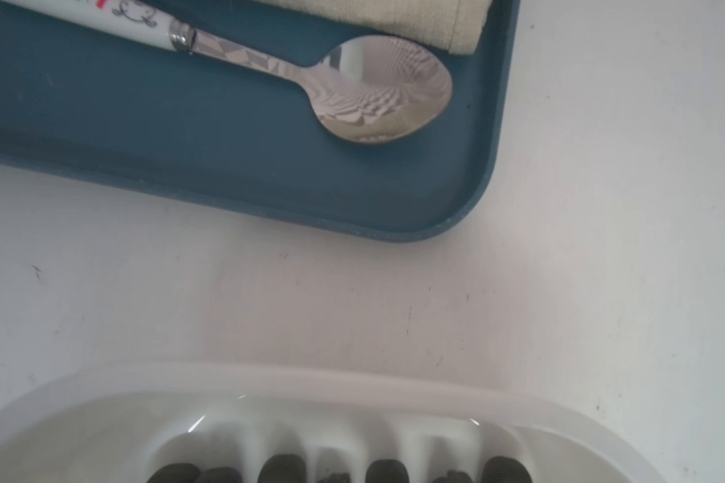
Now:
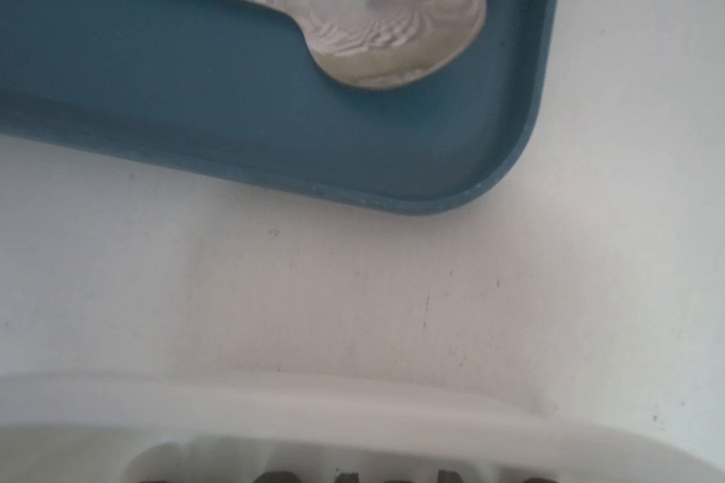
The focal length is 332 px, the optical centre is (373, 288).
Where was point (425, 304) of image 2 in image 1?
[408, 316]
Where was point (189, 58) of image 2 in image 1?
[215, 116]
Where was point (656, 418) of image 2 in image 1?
[598, 408]
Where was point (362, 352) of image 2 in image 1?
[356, 355]
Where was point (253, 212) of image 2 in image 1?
[266, 240]
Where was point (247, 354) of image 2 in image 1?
[260, 358]
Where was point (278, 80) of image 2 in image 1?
[288, 134]
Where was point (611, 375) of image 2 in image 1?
[561, 373]
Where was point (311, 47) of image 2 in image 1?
[316, 110]
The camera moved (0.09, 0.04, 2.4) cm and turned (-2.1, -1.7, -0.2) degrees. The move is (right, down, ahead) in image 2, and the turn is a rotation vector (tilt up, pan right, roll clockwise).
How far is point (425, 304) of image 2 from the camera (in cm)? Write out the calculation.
Match in image 1: (408, 316)
Lens distortion: small
Corrected for the turn = (408, 316) rotated by (2.1, 1.7, 0.2) degrees = (418, 304)
Parallax in x = 418 - 425 = -7 px, too small to triangulate
Depth ~ 11.2 cm
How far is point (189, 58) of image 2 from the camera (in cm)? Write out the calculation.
Match in image 1: (215, 116)
Lens distortion: small, but non-square pixels can throw off triangulation
Depth ~ 10.6 cm
